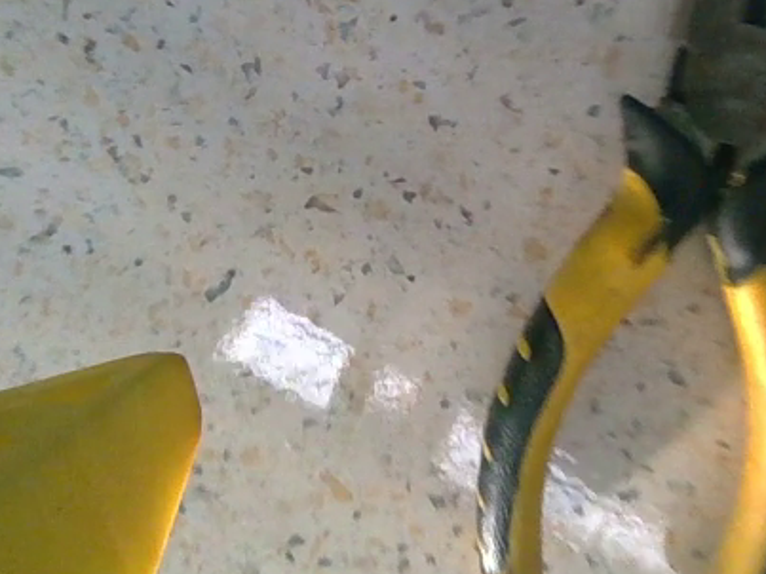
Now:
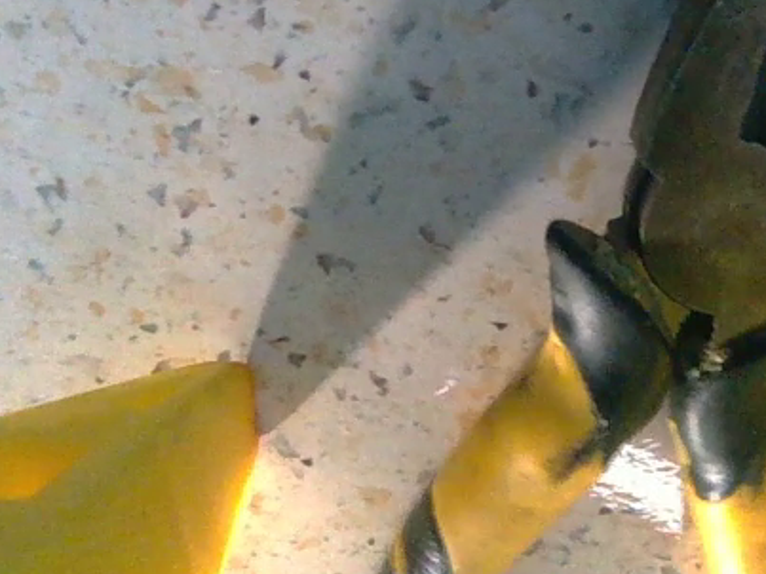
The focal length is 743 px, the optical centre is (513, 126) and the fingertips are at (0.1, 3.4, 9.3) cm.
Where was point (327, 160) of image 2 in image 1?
[441, 47]
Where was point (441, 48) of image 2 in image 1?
out of view
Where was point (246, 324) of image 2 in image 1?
[375, 167]
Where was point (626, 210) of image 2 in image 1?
[670, 77]
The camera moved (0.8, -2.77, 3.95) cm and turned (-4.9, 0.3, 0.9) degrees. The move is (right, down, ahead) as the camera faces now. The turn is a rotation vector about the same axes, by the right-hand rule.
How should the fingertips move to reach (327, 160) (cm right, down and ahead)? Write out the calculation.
Match in image 1: (441, 47)
Lens distortion: small
With the camera's turn undone = (441, 47) rotated by (4.9, -0.3, -0.9) degrees = (434, -17)
Shift in y = -17 - 160 = -177 px
Pixels from centre = -17 - 126 = -143 px
Depth = (focal length × move down - pixels from centre × move ahead) / shift = (743 × (-2.77) - (-143) × 3.95) / (-177) = (-2058.11 - (-564.85)) / (-177) = -1493.26 / (-177) = 8.4 cm
Right of the camera = (x - centre x) × depth / focal length = (327 - 513) × 8.4 / 743 = -2.1 cm
Down from the camera = (y - centre y) × depth / focal length = (160 - 126) × 8.4 / 743 = 0.4 cm
From the fingertips = (right, down, depth) - fingertips = (-2.1, 0.4, 8.4) - (0.1, 3.4, 9.3) = (-2.2, -3.0, -0.9) cm
Is that point where the fingertips would close? no
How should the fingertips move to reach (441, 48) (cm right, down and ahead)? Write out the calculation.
Match in image 1: out of view, so can't triangulate
Estimated depth ≈ 8.1 cm
Right of the camera = (x - centre x) × depth / focal length = (441 - 513) × 8.1 / 743 = -0.8 cm
Down from the camera = (y - centre y) × depth / focal length = (48 - 126) × 8.1 / 743 = -0.9 cm
From the fingertips = (right, down, depth) - fingertips = (-0.8, -0.9, 8.1) - (0.1, 3.4, 9.3) = (-0.9, -4.3, -1.2) cm
Is that point where the fingertips would close? no
